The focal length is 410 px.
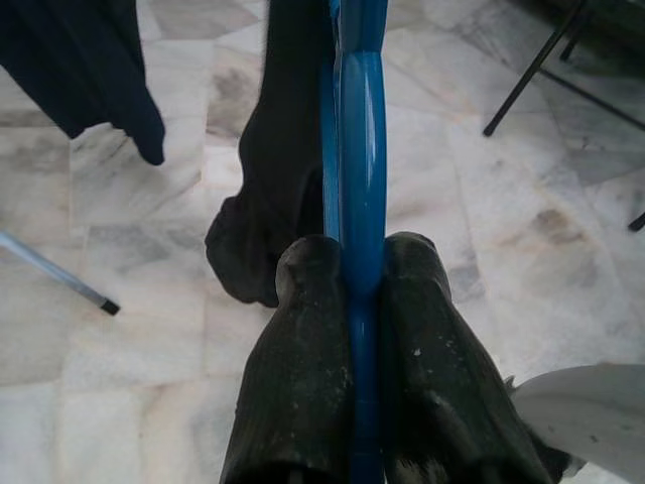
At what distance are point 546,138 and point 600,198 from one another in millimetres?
203

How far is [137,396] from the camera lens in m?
0.734

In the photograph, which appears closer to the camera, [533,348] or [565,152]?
[533,348]

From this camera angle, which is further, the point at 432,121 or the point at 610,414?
the point at 432,121

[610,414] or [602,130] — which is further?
[602,130]

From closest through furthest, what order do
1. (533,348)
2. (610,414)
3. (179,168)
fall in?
1. (610,414)
2. (533,348)
3. (179,168)

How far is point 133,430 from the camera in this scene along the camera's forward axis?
710mm

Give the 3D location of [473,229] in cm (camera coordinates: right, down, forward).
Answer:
(35.3, -3.7, 93.4)

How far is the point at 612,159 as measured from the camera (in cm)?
104.1

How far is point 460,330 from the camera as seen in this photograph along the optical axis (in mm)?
63

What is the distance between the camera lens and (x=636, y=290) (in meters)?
0.893

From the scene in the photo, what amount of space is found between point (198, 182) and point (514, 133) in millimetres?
823

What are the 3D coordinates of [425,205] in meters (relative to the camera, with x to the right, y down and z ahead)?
(0.249, -0.095, 0.960)

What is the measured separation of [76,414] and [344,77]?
843 millimetres

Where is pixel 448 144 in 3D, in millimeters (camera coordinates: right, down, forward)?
(330, -259, 1038)

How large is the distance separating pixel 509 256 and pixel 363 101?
0.931 metres

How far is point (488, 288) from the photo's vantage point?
0.872 metres

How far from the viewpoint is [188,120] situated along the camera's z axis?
3.369 feet

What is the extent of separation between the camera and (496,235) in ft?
3.051

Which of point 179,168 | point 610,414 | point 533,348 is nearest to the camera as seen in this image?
point 610,414

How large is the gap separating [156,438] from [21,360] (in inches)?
11.81

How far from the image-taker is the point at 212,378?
0.760 m

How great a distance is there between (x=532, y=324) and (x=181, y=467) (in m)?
0.733
